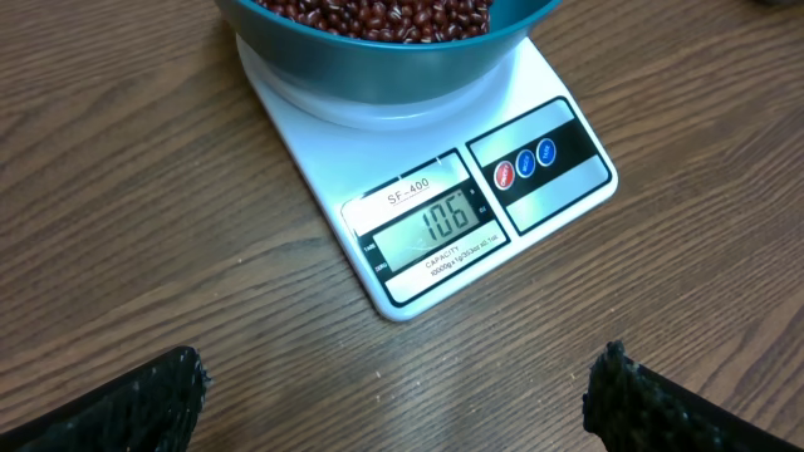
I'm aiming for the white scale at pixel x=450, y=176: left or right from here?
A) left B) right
B
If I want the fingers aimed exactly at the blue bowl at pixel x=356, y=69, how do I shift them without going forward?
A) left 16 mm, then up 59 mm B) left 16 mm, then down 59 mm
A
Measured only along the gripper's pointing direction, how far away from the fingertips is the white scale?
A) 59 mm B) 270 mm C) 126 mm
C
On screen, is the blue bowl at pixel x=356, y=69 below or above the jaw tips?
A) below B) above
B
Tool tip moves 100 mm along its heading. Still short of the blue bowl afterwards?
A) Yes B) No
B
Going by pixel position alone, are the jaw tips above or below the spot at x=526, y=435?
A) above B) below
A
